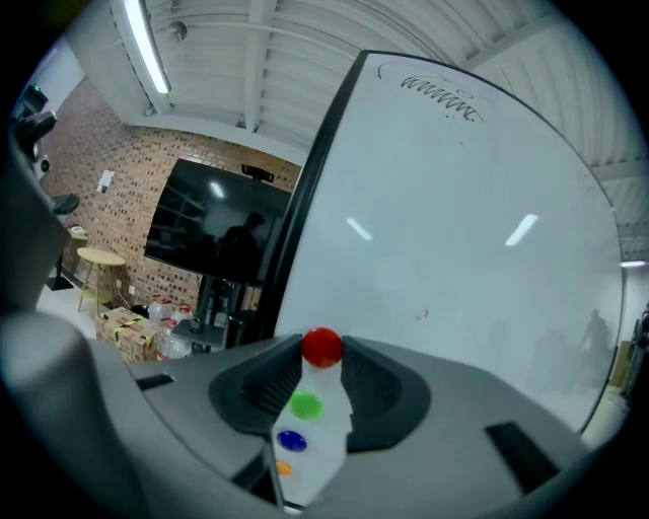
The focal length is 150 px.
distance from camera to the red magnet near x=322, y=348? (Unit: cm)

about 10.1 centimeters

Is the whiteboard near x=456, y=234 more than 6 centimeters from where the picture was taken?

yes

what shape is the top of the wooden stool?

Round

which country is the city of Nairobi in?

Nairobi is in Kenya.

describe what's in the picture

A gripper faces a large whiteboard with colored round pieces between its fingers, and a black screen, a stool and a taped box are off to the left.

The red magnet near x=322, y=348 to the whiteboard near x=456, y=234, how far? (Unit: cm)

about 13.4 centimeters

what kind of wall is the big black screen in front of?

A brick wall

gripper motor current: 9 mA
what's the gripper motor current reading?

The gripper motor current is 9 mA.

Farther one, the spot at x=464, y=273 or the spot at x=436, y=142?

the spot at x=436, y=142

